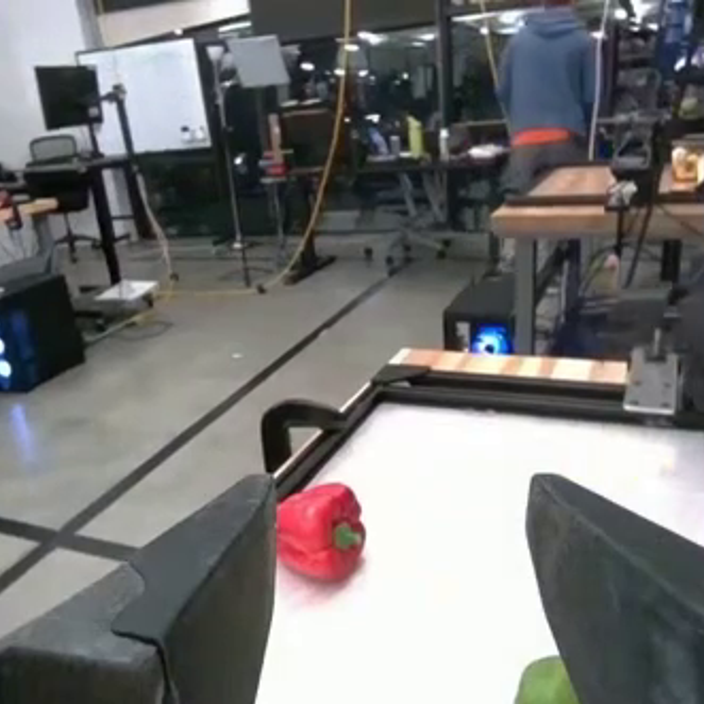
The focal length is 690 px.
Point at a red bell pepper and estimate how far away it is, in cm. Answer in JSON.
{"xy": [320, 530], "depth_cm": 52.5}
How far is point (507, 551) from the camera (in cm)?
54.7
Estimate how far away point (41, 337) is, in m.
3.28
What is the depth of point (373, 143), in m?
4.11
